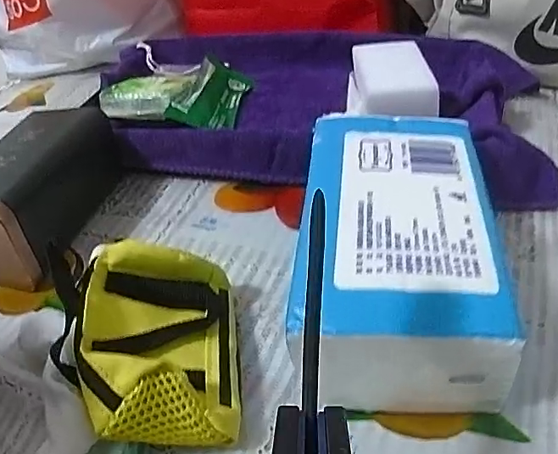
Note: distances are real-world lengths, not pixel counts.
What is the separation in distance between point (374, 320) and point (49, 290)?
213 mm

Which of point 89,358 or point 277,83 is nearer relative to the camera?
point 89,358

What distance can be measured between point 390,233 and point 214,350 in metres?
0.094

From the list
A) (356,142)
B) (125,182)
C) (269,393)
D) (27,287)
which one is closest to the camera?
(269,393)

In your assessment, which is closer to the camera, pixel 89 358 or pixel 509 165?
pixel 89 358

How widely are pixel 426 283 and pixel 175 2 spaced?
537 millimetres

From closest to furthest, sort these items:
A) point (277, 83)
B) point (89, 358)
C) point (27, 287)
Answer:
point (89, 358) → point (27, 287) → point (277, 83)

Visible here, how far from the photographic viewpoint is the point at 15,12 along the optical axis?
1.743 feet

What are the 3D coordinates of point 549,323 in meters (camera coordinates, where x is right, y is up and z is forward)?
(0.138, -0.047, 0.237)

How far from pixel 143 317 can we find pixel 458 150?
178 millimetres

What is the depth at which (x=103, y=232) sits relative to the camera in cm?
33.9

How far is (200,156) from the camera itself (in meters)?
0.352

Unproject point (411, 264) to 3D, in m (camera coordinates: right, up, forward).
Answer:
(0.052, -0.014, 0.199)

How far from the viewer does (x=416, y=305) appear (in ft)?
0.606

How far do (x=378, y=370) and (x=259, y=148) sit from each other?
7.36 inches

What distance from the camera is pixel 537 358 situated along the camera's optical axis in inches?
8.76

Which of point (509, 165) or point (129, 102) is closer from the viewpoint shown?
point (509, 165)

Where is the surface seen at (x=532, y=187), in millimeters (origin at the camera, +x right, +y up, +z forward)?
(161, 28, 307)

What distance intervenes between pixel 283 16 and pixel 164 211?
0.291 m

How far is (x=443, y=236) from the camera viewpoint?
21.0 centimetres

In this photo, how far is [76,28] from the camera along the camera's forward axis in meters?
0.540

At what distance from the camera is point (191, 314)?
0.812 ft

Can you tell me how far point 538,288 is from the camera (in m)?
0.256
